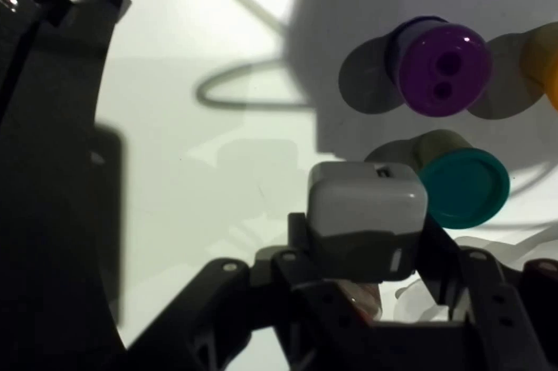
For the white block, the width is 1.8 in.
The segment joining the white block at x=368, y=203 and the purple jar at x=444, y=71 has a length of 3.3 in.
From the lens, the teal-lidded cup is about 8.9 in away.
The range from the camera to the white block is 5.8 in.
